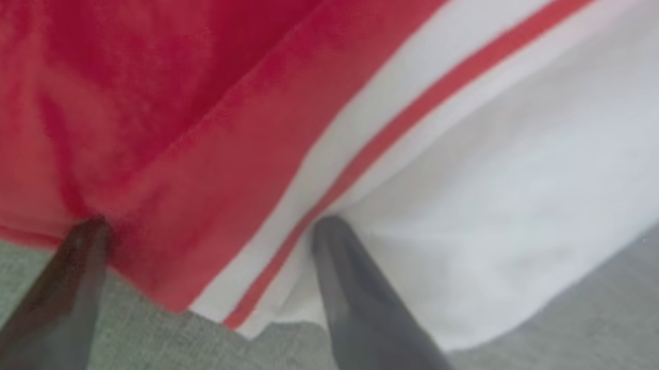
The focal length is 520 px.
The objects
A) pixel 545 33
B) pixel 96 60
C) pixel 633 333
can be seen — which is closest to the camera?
pixel 96 60

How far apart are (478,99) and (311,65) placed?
32mm

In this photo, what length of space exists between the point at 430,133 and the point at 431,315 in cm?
4.2

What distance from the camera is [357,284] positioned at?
8.7 cm

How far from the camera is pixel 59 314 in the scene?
71mm

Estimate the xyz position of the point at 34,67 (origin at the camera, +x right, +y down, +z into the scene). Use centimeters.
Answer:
(-4.4, -1.8, 7.2)

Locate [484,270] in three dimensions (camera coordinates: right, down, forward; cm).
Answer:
(3.1, 1.8, 11.4)

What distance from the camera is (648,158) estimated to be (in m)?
0.116

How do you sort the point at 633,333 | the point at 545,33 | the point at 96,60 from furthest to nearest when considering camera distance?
the point at 633,333 → the point at 545,33 → the point at 96,60

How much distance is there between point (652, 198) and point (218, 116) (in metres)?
0.094

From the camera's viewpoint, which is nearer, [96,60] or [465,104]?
[96,60]

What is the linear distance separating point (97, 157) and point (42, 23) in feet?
0.073

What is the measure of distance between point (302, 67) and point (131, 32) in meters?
0.027

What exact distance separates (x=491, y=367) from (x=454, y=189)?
5.4cm

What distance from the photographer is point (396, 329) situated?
3.10 inches

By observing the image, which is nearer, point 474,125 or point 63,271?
point 63,271

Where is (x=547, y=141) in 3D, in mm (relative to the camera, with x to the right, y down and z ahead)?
(40, -8, 106)

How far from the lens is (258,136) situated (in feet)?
0.284

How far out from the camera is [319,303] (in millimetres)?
106

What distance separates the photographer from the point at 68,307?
7.2 centimetres

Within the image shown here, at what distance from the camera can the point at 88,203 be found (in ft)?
0.274

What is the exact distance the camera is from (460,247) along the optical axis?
11.0cm

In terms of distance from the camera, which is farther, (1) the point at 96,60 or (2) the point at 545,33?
(2) the point at 545,33
